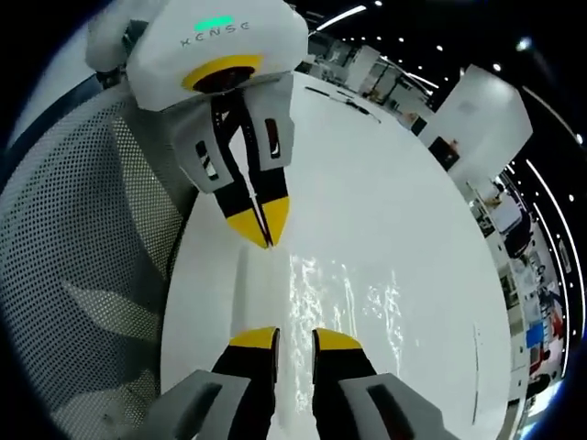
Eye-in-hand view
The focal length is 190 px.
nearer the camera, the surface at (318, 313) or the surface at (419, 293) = the surface at (318, 313)
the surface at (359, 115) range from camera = 29.0 inches
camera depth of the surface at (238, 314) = 6.5 inches
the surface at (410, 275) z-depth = 10.8 inches
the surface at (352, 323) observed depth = 7.7 inches
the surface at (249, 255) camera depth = 7.9 inches
